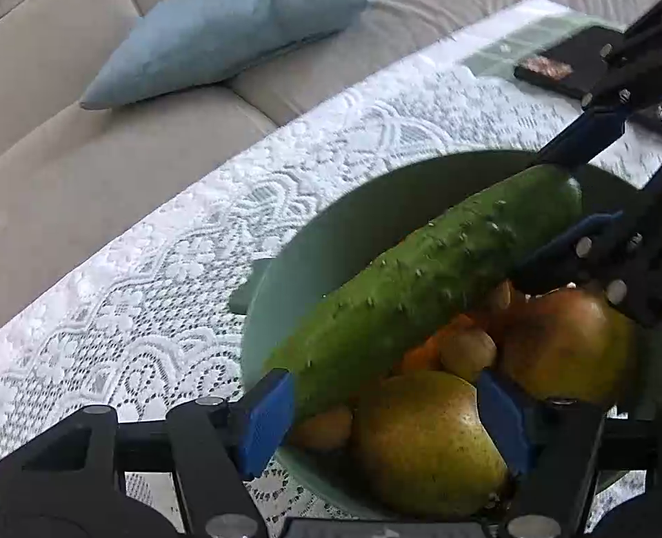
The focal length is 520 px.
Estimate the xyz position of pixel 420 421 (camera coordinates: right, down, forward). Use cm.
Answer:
(3.4, 5.9, 19.0)

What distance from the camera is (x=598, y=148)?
0.191 metres

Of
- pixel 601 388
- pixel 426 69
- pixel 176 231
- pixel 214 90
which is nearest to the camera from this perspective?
pixel 601 388

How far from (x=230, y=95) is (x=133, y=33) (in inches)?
8.18

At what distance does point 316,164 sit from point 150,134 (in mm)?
298

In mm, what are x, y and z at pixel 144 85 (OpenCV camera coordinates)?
(-271, -257, 669)

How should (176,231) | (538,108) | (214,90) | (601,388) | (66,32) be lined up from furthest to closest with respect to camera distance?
(66,32) → (214,90) → (176,231) → (538,108) → (601,388)

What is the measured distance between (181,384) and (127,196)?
299mm

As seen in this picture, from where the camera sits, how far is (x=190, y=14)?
642 mm

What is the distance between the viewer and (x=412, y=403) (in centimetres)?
19.6

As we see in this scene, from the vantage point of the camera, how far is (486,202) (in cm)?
19.2

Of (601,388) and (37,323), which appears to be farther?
(37,323)

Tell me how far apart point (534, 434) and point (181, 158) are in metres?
0.545

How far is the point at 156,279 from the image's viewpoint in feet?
1.373

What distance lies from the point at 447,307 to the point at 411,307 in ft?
0.047

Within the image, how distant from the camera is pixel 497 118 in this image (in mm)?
416

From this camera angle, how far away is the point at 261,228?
0.416 meters

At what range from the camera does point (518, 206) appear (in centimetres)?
18.7

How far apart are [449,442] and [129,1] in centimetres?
116.5

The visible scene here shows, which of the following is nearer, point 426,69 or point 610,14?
point 426,69

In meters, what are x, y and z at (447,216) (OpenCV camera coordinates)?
(0.045, -0.020, 0.196)

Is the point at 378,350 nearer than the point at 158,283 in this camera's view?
Yes

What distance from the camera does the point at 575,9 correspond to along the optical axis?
0.678 metres
